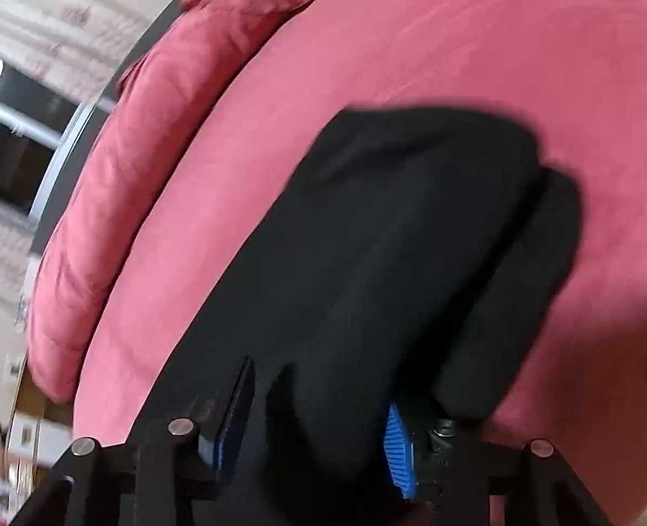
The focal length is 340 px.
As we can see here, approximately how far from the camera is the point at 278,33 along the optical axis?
57.7 cm

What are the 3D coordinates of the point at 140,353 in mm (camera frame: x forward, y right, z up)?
(369, -232, -114)

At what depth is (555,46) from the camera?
133 mm

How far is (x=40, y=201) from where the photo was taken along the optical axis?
155.6cm

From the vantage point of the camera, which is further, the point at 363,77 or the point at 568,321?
the point at 363,77

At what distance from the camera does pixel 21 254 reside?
141.4 centimetres

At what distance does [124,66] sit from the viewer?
1.40 meters

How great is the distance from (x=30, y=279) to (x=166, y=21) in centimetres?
176.3

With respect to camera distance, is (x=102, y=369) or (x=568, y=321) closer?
(x=568, y=321)

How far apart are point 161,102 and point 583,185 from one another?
28.42 inches

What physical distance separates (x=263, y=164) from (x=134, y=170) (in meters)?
0.46

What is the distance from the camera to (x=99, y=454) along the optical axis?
5.7 cm

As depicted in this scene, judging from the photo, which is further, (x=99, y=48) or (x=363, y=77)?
(x=99, y=48)

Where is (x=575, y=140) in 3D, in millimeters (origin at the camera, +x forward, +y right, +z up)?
(115, 117, 57)

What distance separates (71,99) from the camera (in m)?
1.44

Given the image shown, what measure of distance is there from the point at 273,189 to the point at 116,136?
0.57m

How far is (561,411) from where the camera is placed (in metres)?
0.08
